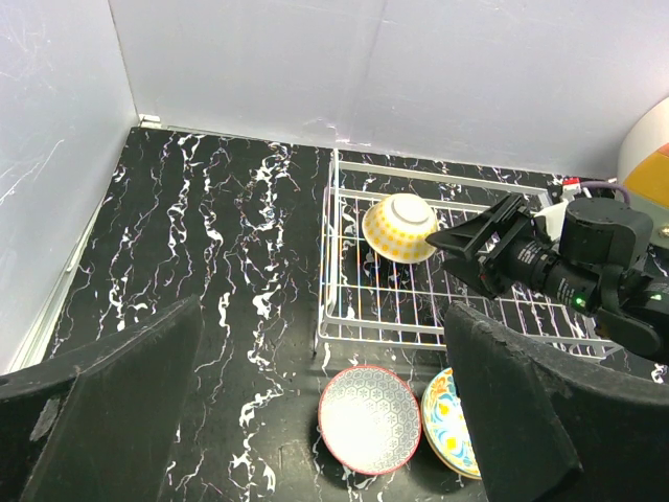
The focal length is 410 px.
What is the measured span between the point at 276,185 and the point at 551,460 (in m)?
0.665

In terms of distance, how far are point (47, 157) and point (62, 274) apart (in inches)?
6.31

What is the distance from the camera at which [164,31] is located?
2.099ft

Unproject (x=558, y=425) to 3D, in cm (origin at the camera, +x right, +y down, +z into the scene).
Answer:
(4.3, 3.2, 7.5)

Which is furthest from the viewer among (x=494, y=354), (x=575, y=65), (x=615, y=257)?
(x=575, y=65)

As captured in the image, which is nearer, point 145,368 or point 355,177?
point 145,368

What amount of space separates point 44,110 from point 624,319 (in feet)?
2.225

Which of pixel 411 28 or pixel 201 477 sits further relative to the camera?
pixel 411 28

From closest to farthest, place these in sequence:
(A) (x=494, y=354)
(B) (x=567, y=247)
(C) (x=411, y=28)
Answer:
1. (A) (x=494, y=354)
2. (B) (x=567, y=247)
3. (C) (x=411, y=28)

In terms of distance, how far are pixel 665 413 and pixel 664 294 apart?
0.426 metres

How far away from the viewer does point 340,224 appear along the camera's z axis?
67.3cm

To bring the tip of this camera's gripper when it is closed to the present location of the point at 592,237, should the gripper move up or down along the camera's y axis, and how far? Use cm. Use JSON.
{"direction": "up", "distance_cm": 3.5}

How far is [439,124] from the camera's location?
0.773 meters

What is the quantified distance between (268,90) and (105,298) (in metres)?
0.434

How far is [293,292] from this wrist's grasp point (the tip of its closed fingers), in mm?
448

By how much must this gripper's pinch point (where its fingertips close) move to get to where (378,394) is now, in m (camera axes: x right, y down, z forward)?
(0.065, 0.152, 0.347)

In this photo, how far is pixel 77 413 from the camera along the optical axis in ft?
0.249

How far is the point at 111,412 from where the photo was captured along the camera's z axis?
87mm

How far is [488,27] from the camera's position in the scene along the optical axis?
0.635 m

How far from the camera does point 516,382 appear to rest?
0.300ft

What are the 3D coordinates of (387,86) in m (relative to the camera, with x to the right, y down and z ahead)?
(0.105, -0.292, 0.711)

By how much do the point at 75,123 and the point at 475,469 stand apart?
2.195 ft

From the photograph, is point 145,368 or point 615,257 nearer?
point 145,368

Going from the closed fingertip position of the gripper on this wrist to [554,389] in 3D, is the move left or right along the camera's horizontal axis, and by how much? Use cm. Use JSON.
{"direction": "right", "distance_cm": 4.5}

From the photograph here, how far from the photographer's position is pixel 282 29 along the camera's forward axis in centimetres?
63.8

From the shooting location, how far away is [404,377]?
0.546m

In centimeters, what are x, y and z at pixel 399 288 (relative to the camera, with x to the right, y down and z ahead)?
(11.2, 5.2, 62.8)
